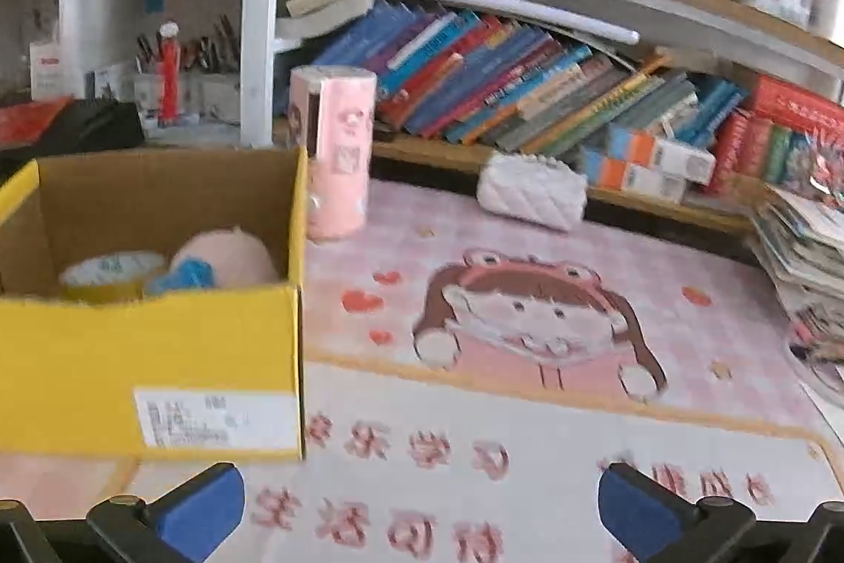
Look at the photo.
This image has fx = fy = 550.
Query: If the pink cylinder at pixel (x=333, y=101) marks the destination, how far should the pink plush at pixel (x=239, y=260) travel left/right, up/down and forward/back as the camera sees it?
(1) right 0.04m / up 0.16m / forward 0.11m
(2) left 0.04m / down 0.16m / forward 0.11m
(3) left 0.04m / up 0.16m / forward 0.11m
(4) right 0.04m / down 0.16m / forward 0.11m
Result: 1
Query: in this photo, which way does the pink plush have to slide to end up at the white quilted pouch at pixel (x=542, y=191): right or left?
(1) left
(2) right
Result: 2
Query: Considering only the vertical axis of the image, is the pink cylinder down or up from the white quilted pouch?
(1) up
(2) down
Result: 1
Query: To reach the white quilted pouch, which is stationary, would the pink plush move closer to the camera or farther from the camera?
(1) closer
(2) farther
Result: 2
